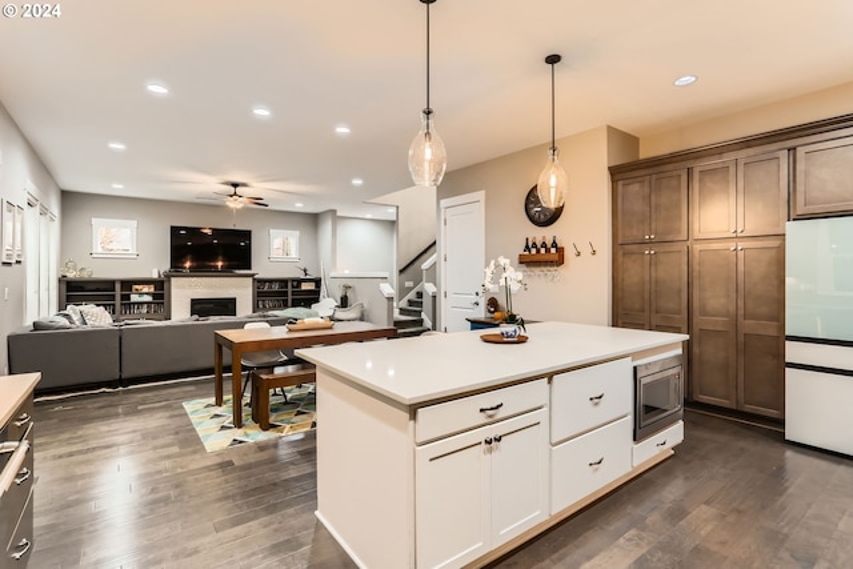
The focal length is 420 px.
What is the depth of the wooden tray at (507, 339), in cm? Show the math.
Endpoints: (480, 337), (528, 339)
Actual size ≈ 30.5 cm
Size in pixels = √((528 − 480)² + (339 − 337)²) = 48 px
Depth = focal length × actual size ÷ size in pixels = 420 × 30.5 ÷ 48 = 266.9 cm
